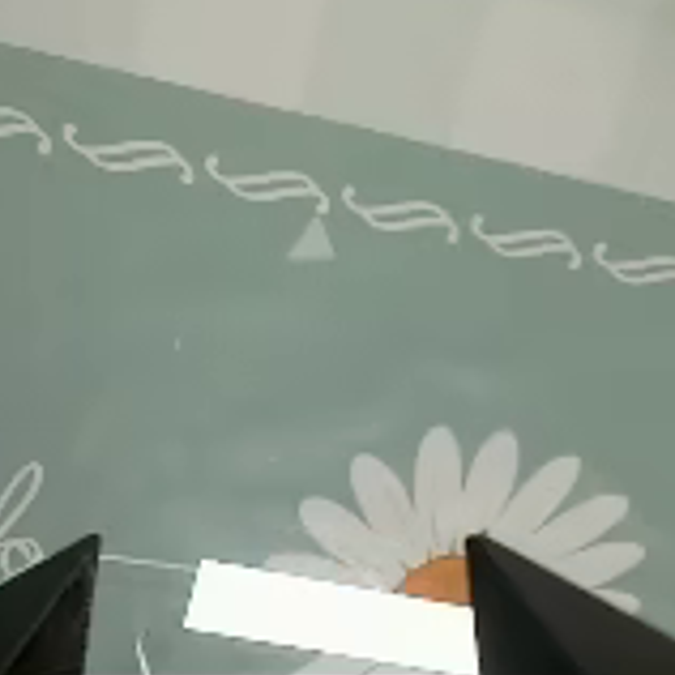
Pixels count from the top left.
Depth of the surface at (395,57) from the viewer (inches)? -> About 9.6in
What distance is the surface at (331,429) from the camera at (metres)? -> About 0.277m
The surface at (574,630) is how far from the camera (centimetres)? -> About 15.0cm
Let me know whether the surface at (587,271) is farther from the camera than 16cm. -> Yes
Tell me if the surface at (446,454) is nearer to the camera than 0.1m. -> No
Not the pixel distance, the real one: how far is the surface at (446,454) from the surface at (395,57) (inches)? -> About 4.4in
